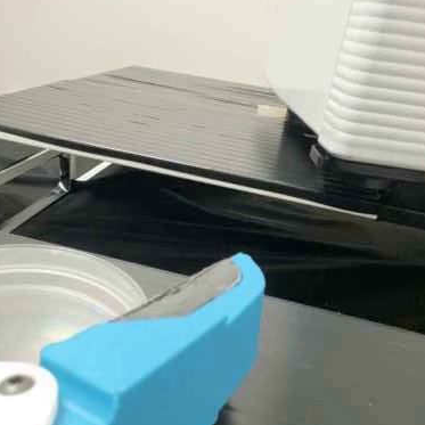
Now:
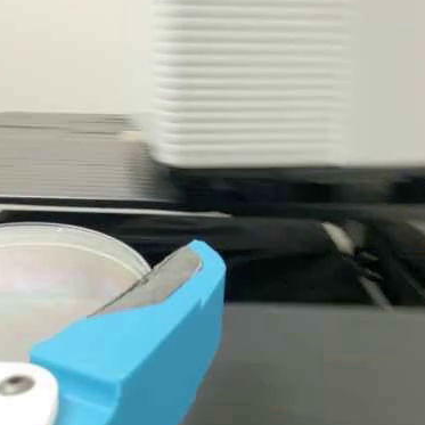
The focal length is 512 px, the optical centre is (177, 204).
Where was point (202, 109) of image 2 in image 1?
[383, 99]
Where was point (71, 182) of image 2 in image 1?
[206, 152]
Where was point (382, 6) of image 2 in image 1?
out of view
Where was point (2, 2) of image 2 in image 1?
out of view
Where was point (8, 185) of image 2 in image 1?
[145, 144]
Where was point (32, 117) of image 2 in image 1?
[161, 76]
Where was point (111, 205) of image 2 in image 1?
[247, 184]
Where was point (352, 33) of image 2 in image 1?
out of view
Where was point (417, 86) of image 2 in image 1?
out of view
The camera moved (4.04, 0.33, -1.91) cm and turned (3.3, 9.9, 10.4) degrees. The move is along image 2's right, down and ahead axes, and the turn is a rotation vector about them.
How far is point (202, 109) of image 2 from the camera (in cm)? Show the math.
In image 1: (383, 99)
Lens distortion: small
With the camera's turn undone = (383, 99) rotated by (-3.3, -9.9, -10.4) degrees = (267, 108)
Parallax in x = 267 − 202 = 65 px
Pixels from centre = 267 − 177 = 90 px
Depth = (focal length × move right − pixels from centre × move ahead) / parallax = (512 × 4.04 − 90 × (-1.91)) / 65 = (2068.48 − (-171.9)) / 65 = 2240.38 / 65 = 34.5 cm
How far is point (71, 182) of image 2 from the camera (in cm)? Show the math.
In image 1: (206, 152)
Lens distortion: small
With the camera's turn undone = (206, 152) rotated by (-3.3, -9.9, -10.4) degrees = (111, 185)
Parallax in x = 111 − 71 = 40 px
Pixels from centre = 111 − 177 = -66 px
Depth = (focal length × move right − pixels from centre × move ahead) / parallax = (512 × 4.04 − (-66) × (-1.91)) / 40 = (2068.48 − 126.06) / 40 = 1942.42 / 40 = 48.6 cm
